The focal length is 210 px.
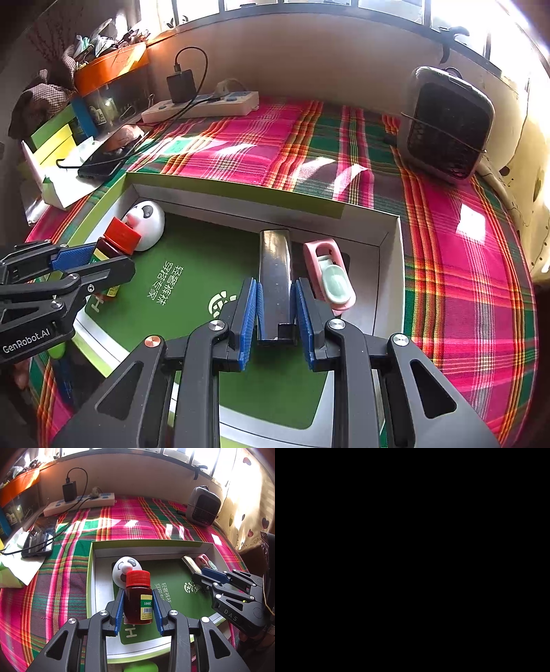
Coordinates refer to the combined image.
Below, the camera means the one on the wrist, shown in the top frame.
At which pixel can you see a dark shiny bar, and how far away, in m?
(275, 272), 0.125 m

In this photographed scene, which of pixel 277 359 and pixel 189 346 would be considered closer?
pixel 189 346

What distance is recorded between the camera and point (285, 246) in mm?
136

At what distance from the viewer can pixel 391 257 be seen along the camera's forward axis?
0.116m

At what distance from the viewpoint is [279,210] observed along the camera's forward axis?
0.146 meters

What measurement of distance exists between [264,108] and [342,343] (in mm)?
376

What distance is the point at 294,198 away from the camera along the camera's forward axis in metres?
0.136

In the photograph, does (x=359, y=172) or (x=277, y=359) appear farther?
(x=359, y=172)

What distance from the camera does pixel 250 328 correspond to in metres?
0.086

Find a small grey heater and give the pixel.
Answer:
(446, 124)

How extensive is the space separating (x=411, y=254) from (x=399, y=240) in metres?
0.051

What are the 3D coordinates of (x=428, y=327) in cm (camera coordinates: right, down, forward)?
(10.6, 6.6, 10.6)

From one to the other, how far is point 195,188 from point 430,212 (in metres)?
0.220

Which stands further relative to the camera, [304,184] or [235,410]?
[304,184]

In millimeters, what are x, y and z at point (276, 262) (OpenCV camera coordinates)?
(2, 19, 129)

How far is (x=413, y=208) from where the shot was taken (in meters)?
0.173

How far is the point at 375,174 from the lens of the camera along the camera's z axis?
0.670 feet

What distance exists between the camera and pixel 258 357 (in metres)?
0.105

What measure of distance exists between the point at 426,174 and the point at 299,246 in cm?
20.1
